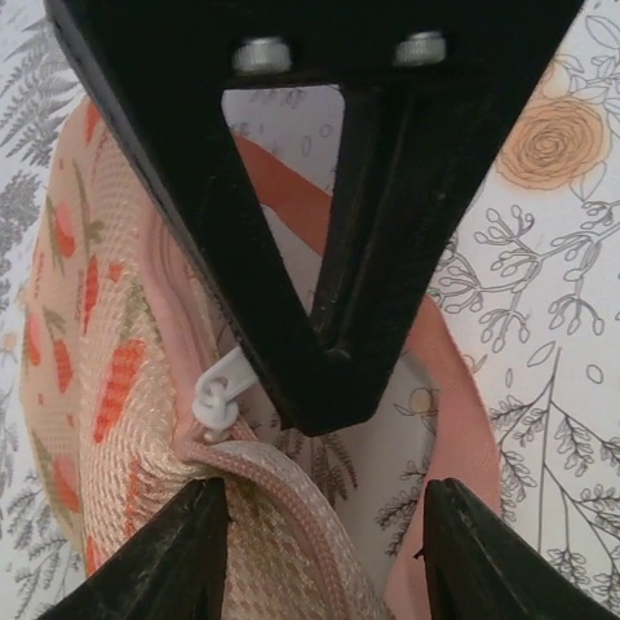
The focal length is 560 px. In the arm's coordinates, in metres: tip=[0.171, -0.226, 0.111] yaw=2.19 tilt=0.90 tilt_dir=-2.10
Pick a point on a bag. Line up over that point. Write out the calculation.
Bag: pixel (133, 315)
Going straight down, the gripper lands at: (324, 510)
Gap right in the picture ≈ -0.046 m
Gap up in the picture ≈ 0.042 m
Picture right, in the arm's axes = (cos(yaw), sin(yaw)) = (cos(2.19), sin(2.19)) = (-0.580, 0.814)
Picture up, in the arm's axes = (-sin(yaw), cos(yaw)) = (-0.814, -0.580)
Move = gap right × picture right + gap up × picture up = -0.046 × (-0.580, 0.814) + 0.042 × (-0.814, -0.580) = (-0.008, -0.062) m
Goal = tip + move = (0.171, -0.226) + (-0.008, -0.062) = (0.163, -0.288) m
Distance to move = √((-0.008)² + (-0.062)²) = 0.063 m
Lined up before moving (within 0.02 m)? 0.063 ≥ 0.02, so no
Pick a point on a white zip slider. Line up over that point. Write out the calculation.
White zip slider: pixel (227, 377)
Going straight down, the gripper lands at: (324, 510)
Gap right in the picture ≈ -0.016 m
Gap up in the picture ≈ 0.024 m
Picture right, in the arm's axes = (cos(yaw), sin(yaw)) = (cos(2.19), sin(2.19)) = (-0.580, 0.814)
Picture up, in the arm's axes = (-sin(yaw), cos(yaw)) = (-0.814, -0.580)
Move = gap right × picture right + gap up × picture up = -0.016 × (-0.580, 0.814) + 0.024 × (-0.814, -0.580) = (-0.010, -0.027) m
Goal = tip + move = (0.171, -0.226) + (-0.010, -0.027) = (0.161, -0.253) m
Distance to move = √((-0.010)² + (-0.027)²) = 0.029 m
Lined up before moving (within 0.02 m)? 0.029 ≥ 0.02, so no
